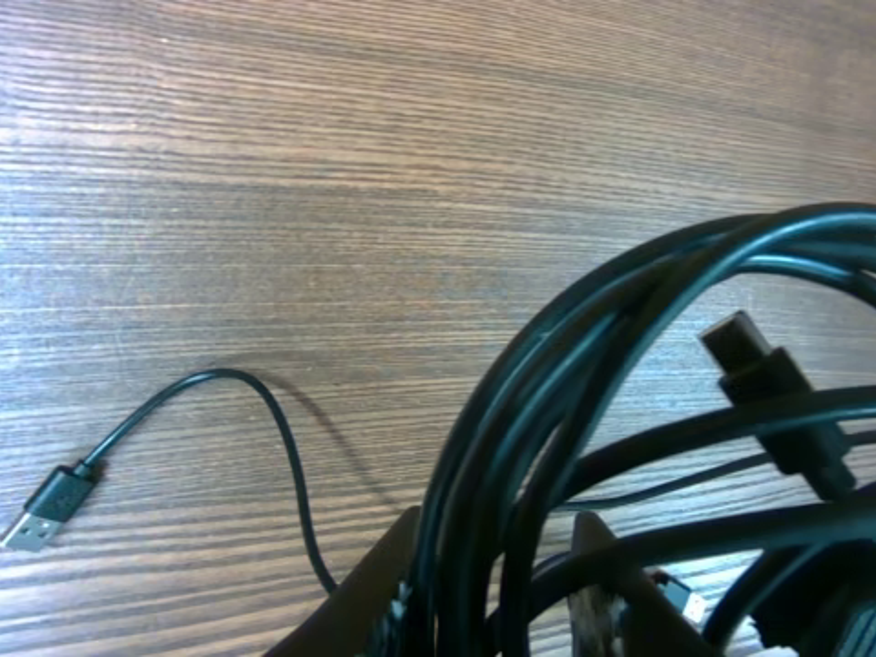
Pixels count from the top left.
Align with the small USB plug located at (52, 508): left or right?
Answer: left
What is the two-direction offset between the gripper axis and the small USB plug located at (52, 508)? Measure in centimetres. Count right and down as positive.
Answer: -15.5, 7.0
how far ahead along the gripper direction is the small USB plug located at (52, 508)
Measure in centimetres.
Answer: 8.1
